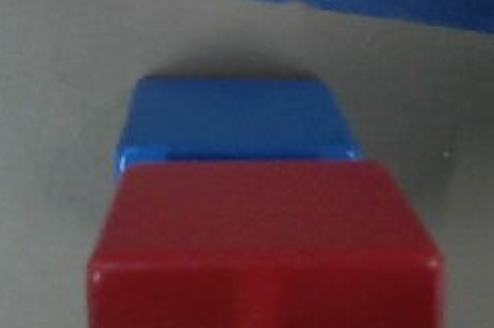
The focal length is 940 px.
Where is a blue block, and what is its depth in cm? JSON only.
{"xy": [235, 122], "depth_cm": 20.3}
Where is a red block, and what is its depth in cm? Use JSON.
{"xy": [264, 316], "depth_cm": 13.0}
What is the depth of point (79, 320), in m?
0.251
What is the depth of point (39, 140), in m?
0.238
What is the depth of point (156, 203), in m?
0.151
